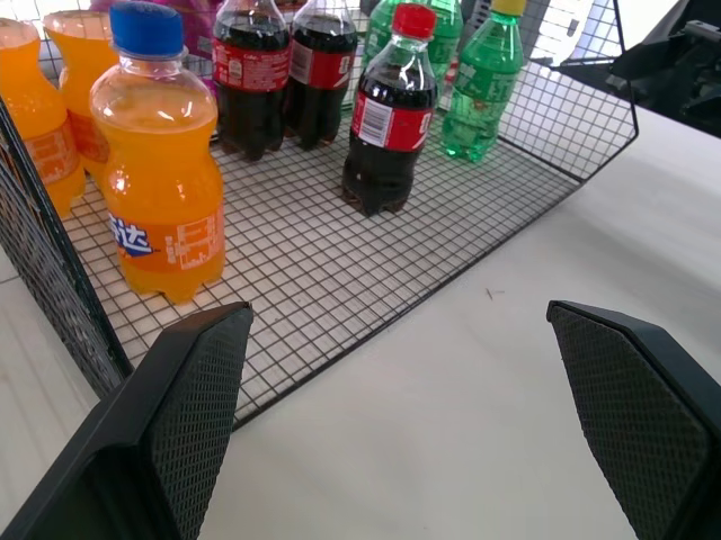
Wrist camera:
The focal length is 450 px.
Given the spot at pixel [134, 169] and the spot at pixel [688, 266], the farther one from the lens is the spot at pixel [688, 266].
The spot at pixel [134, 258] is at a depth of ten inches.
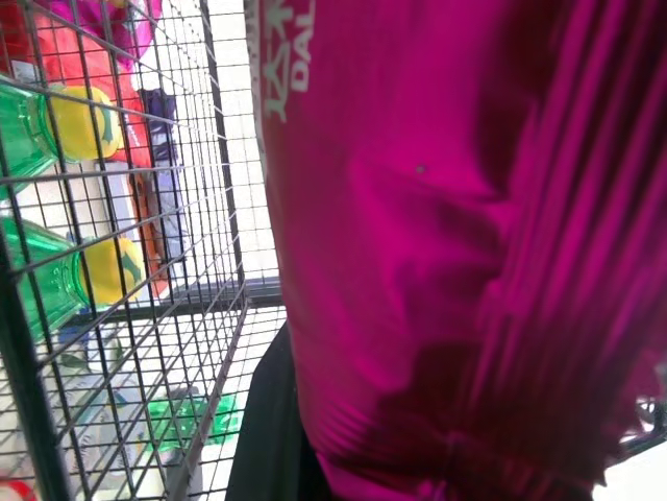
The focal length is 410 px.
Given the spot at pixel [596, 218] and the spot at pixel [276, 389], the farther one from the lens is the spot at pixel [276, 389].
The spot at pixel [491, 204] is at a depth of two inches.
